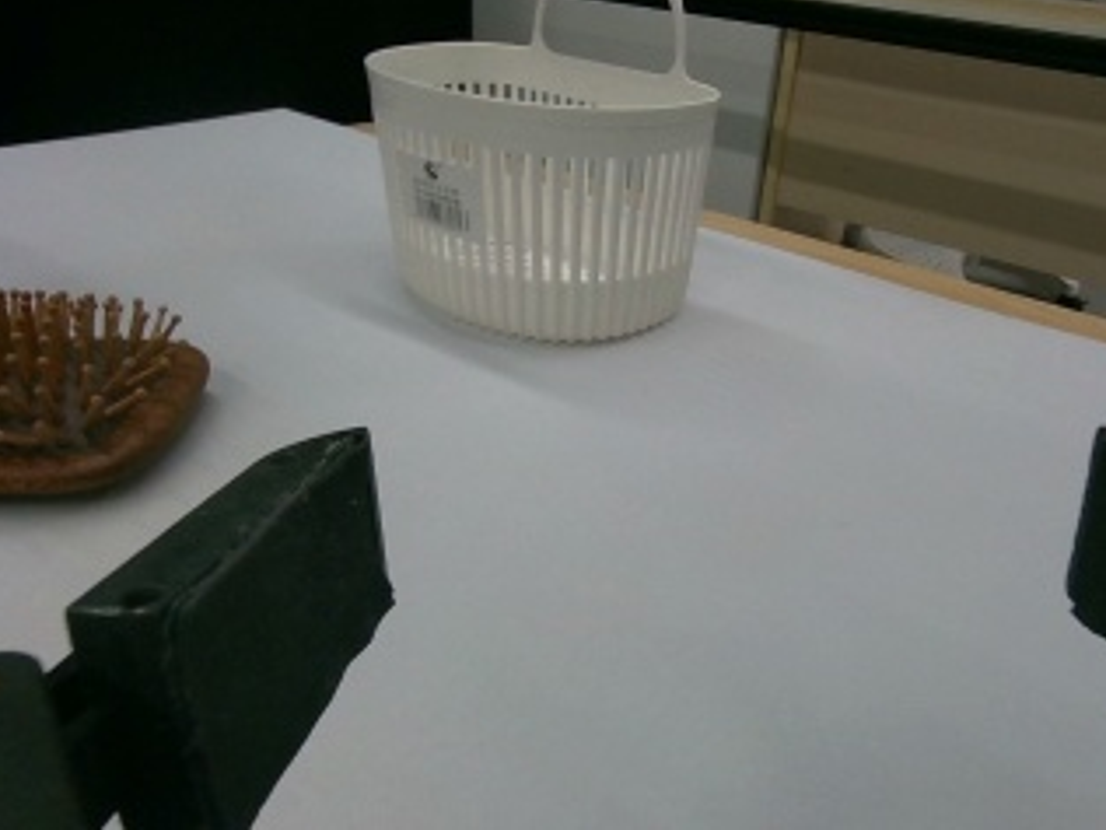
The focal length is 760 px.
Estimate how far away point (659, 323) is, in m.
0.358
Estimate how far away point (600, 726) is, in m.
0.176
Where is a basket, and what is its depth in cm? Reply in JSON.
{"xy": [544, 183], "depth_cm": 28.9}
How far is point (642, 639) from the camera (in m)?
0.199
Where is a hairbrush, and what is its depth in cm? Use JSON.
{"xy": [40, 400], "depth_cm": 22.1}
